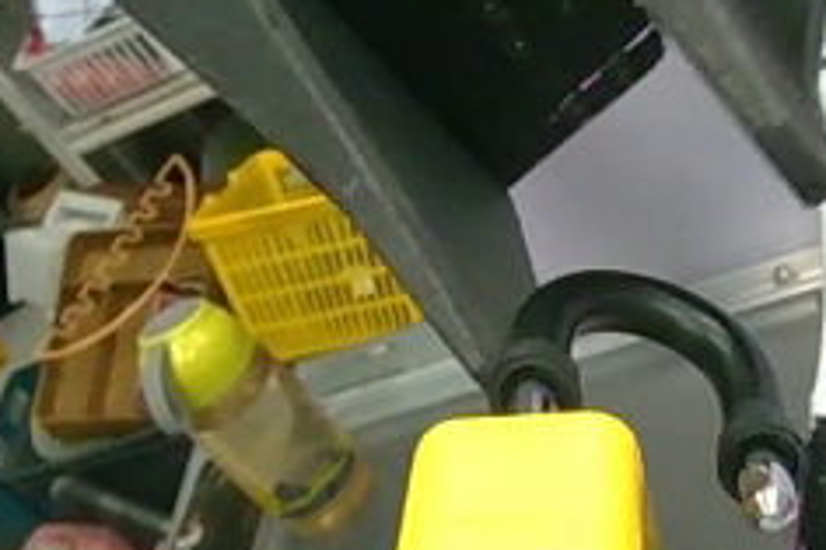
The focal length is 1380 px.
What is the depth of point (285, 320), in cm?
201.1
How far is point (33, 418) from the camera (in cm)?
218.1
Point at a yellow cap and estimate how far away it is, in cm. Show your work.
Position in the image: (208, 345)
Opposite edges: (168, 308), (230, 389)
Size in pixels = √((230 - 168)² + (389 - 308)²) = 102 px
Actual size ≈ 5.9 cm
Depth = focal length × actual size / size in pixels = 1380 × 5.9 / 102 = 79.8 cm
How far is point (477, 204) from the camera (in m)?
0.21
